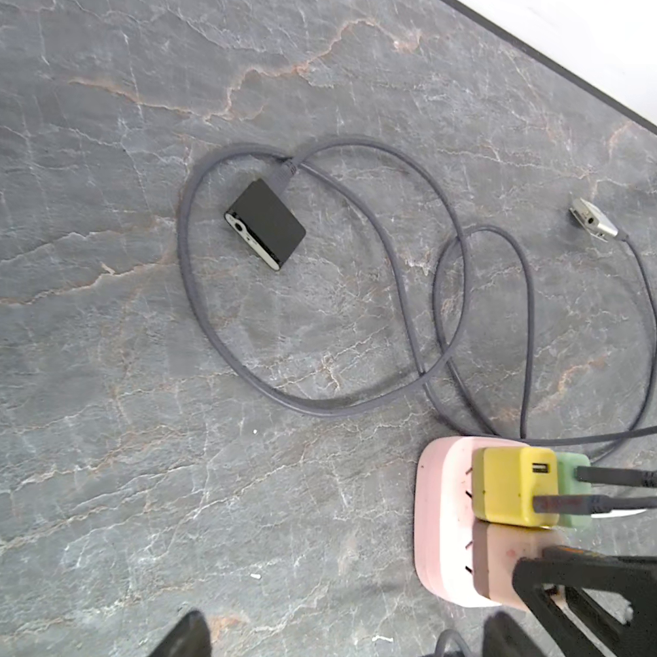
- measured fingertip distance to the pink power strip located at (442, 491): 18 centimeters
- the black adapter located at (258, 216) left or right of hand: left
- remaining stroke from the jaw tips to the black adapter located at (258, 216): 20 centimeters
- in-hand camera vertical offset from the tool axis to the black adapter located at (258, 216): up: 5 centimeters
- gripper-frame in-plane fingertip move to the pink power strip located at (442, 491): right: 6 centimeters, down: 9 centimeters
